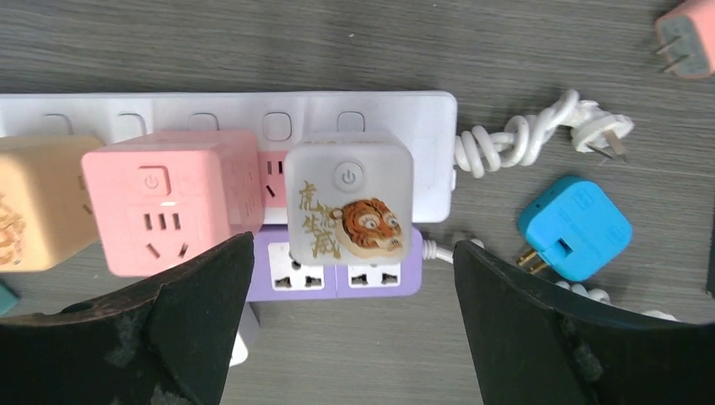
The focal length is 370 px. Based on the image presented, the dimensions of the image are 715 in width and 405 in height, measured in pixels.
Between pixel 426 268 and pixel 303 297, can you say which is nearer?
pixel 303 297

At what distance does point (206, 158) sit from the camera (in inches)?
6.06

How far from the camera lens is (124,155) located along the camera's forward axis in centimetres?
15.0

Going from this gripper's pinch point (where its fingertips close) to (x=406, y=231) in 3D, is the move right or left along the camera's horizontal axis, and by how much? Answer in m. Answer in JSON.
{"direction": "right", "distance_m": 0.024}

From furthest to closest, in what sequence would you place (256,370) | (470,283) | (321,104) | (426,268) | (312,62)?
(256,370), (426,268), (312,62), (321,104), (470,283)

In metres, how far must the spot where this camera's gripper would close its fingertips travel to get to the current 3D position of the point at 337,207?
0.020

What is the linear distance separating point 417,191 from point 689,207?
0.207 metres

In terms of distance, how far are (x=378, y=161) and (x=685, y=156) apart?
9.34 inches

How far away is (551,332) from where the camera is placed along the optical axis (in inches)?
2.81

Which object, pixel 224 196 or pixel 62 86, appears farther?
pixel 62 86

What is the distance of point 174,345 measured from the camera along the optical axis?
90mm

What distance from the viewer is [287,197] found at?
0.162m

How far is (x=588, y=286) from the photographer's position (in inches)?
10.87

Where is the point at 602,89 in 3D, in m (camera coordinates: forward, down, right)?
(0.235, -0.074, 0.158)

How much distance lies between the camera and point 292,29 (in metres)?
0.220

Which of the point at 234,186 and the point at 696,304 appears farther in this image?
the point at 696,304

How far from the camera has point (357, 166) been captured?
156 millimetres

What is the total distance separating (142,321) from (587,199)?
0.257 meters

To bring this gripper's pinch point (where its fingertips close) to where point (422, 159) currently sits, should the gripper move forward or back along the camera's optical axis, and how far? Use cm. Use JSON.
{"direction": "forward", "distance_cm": 6.5}

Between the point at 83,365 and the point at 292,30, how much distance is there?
207 millimetres

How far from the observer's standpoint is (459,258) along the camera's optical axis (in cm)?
13.8

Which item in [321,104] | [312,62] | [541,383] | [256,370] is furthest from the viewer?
[256,370]

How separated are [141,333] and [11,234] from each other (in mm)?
138

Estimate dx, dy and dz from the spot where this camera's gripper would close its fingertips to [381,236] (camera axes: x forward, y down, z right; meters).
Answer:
(0.015, -0.002, 0.013)

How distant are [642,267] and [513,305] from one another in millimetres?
256

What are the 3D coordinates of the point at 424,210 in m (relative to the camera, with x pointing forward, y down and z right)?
(0.224, 0.004, 0.040)

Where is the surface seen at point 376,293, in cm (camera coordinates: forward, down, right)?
(24.0, 5.9, 1.1)
